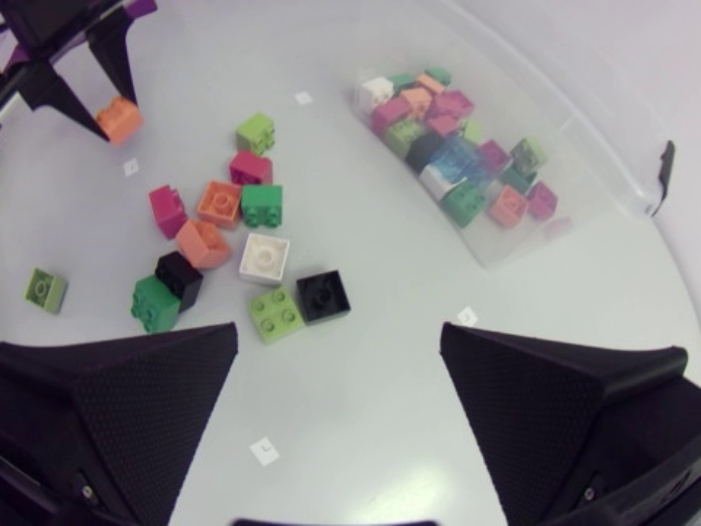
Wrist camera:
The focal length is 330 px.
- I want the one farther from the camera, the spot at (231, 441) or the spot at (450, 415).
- the spot at (450, 415)
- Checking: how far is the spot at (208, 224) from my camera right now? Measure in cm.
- 24.2 centimetres
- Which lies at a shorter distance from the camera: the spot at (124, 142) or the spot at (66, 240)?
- the spot at (66, 240)
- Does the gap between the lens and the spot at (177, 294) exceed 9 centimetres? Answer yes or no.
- yes
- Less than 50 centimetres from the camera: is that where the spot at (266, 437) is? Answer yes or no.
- yes
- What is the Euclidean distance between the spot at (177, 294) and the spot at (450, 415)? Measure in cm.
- 22.6 centimetres
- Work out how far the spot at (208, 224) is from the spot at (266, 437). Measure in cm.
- 16.7 centimetres
